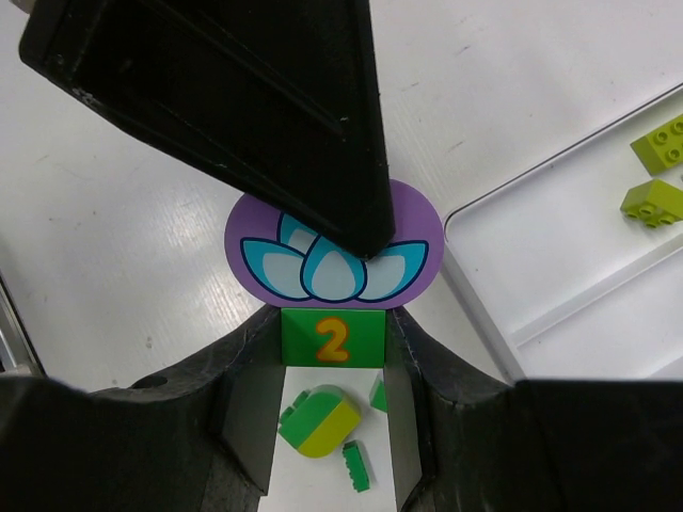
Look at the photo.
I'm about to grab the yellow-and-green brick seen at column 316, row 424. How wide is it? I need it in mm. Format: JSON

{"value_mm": 52}

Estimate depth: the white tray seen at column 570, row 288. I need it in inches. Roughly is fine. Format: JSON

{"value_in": 13}

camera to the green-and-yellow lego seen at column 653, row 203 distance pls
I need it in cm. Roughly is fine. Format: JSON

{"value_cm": 31}

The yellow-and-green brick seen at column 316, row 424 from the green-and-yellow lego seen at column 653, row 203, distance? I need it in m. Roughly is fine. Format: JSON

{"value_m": 0.29}

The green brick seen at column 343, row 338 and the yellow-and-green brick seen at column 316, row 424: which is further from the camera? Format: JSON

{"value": "yellow-and-green brick"}

